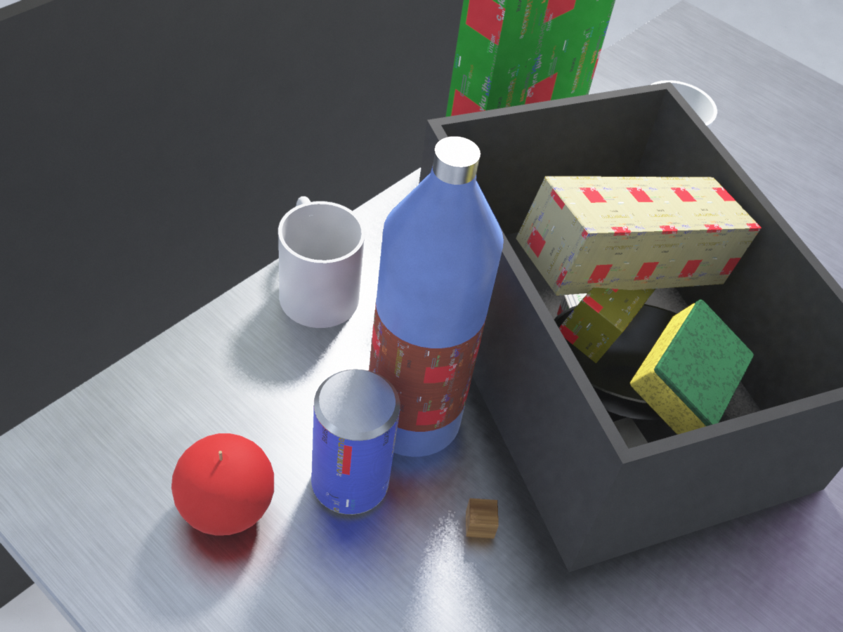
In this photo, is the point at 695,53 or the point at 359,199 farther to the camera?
the point at 359,199

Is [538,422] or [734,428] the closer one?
[734,428]

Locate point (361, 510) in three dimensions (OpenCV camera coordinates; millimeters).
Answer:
(-50, 162, 802)

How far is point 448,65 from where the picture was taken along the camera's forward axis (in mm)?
1711

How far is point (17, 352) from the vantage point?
131.2cm

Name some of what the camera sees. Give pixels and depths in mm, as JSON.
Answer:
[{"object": "box", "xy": [634, 232], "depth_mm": 779}, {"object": "bottle", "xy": [435, 297], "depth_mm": 688}]

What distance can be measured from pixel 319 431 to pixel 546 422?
18.2 cm

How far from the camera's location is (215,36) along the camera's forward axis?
1.24 metres

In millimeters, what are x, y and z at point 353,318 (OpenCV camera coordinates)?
(-67, 2, 944)

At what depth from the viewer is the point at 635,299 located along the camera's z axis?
82.9 cm

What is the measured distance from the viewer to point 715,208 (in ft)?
2.79

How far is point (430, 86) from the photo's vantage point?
1706 millimetres

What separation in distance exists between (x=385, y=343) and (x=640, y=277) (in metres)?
0.23

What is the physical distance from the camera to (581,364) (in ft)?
2.90

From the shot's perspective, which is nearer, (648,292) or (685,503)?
(685,503)

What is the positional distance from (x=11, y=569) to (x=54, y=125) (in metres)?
0.84

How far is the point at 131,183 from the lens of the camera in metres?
1.28

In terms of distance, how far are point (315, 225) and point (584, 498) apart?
14.77 inches
